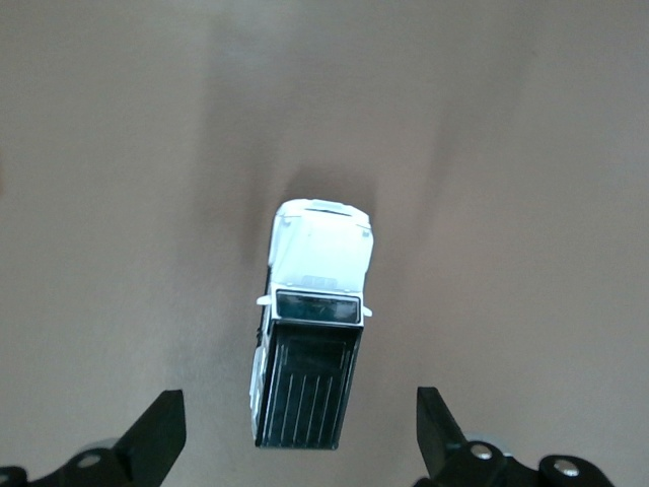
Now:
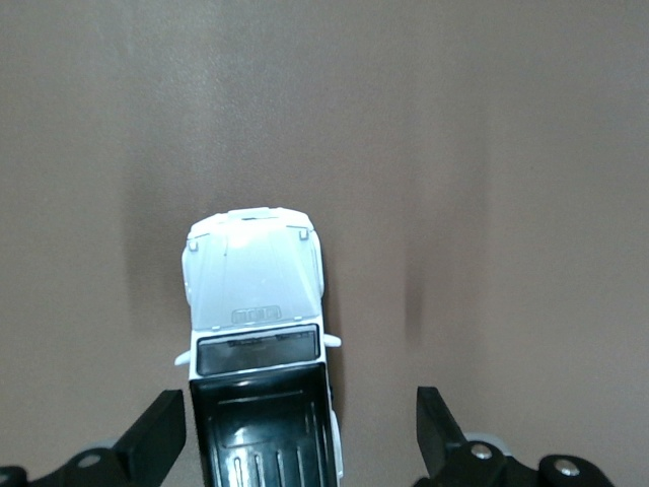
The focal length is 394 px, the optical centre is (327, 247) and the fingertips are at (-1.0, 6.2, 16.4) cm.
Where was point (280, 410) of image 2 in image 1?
[326, 350]
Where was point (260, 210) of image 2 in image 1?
[336, 204]
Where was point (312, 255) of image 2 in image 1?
[367, 248]
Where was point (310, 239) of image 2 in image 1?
[369, 237]
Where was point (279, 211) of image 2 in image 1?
[350, 209]
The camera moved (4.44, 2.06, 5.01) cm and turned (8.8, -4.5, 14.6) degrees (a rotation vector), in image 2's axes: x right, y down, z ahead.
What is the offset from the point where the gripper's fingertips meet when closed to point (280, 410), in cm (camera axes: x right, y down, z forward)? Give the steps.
In image 1: (326, 350)
Lens distortion: small
Corrected for the turn = (326, 350) rotated by (-8.8, 4.5, -14.6) degrees = (393, 411)
Parallax in x = 393 − 280 = 113 px
Pixels from centre = 393 − 327 = 66 px
Depth = (focal length × move right − pixels from centre × move ahead) / parallax = (394 × 4.44 − 66 × 5.01) / 113 = (1749.36 − 330.66) / 113 = 1418.7 / 113 = 12.6 cm
Right of the camera = (x − centre x) × depth / focal length = (280 − 327) × 12.6 / 394 = -1.5 cm
Down from the camera = (y − centre y) × depth / focal length = (410 − 247) × 12.6 / 394 = 5.2 cm
Offset = (right, down, depth) − fingertips = (-1.5, 5.2, 12.6) − (-1.0, 6.2, 16.4) = (-0.5, -1.0, -3.8) cm
Would the fingertips close on that exact spot? maybe
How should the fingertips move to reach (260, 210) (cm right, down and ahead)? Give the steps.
In image 1: (336, 204)
Lens distortion: small
Corrected for the turn = (336, 204) rotated by (-8.8, 4.5, -14.6) degrees = (363, 259)
Parallax in x = 363 − 260 = 103 px
Pixels from centre = 363 − 327 = 36 px
Depth = (focal length × move right − pixels from centre × move ahead) / parallax = (394 × 4.44 − 36 × 5.01) / 103 = (1749.36 − 180.36) / 103 = 1569 / 103 = 15.2 cm
Right of the camera = (x − centre x) × depth / focal length = (260 − 327) × 15.2 / 394 = -2.6 cm
Down from the camera = (y − centre y) × depth / focal length = (210 − 247) × 15.2 / 394 = -1.4 cm
Offset = (right, down, depth) − fingertips = (-2.6, -1.4, 15.2) − (-1.0, 6.2, 16.4) = (-1.6, -7.6, -1.2) cm
Would the fingertips close on that exact spot? no
